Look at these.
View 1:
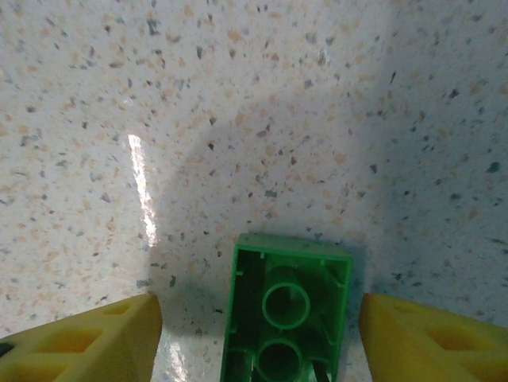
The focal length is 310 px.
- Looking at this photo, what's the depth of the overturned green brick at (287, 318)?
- approximately 87mm
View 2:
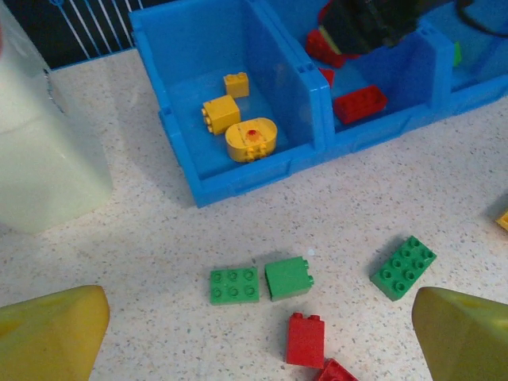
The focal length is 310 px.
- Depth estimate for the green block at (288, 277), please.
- approximately 297mm
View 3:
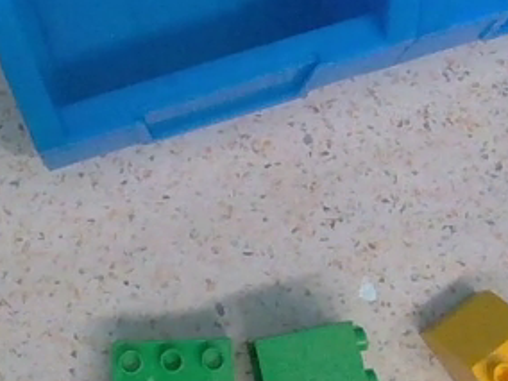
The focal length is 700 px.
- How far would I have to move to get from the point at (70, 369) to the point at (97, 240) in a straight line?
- approximately 55mm
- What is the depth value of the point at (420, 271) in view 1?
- approximately 103mm
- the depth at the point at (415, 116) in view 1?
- approximately 101mm
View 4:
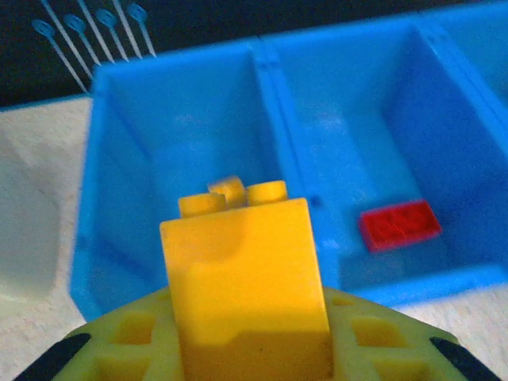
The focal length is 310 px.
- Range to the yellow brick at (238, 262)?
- approximately 64mm
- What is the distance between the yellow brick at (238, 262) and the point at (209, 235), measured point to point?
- approximately 8mm
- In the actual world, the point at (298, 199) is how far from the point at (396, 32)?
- approximately 292mm
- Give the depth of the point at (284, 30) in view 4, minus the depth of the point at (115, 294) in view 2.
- 94mm
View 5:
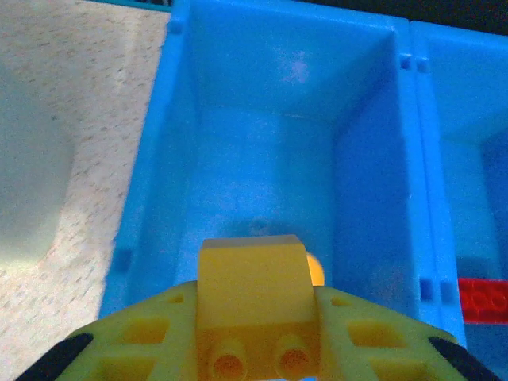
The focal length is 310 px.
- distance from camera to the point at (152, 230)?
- approximately 161mm
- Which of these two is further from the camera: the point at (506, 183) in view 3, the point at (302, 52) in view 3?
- the point at (506, 183) in view 3
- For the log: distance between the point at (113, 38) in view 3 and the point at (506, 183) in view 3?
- approximately 189mm
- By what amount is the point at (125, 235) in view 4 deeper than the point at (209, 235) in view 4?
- approximately 187mm
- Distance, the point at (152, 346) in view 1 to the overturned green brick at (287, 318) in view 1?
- approximately 39mm
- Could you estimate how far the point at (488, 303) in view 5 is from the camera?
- approximately 234mm
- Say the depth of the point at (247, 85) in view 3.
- approximately 269mm
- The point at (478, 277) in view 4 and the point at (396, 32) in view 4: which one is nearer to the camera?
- the point at (478, 277) in view 4
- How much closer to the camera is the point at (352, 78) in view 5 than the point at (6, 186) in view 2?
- 46mm
